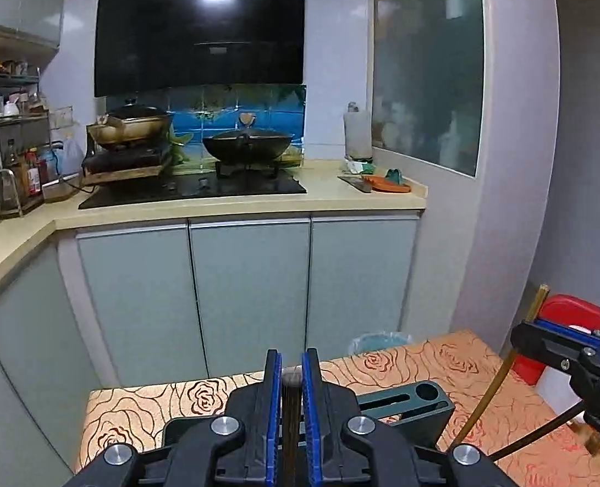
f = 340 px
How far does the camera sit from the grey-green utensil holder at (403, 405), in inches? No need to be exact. 9 inches
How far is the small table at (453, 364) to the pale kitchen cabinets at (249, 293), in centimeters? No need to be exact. 72 centimeters
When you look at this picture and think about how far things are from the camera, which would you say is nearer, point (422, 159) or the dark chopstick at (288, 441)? The dark chopstick at (288, 441)
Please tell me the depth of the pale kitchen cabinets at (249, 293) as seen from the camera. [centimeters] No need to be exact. 107 centimeters
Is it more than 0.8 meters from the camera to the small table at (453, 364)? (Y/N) N
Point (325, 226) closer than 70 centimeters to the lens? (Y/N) N
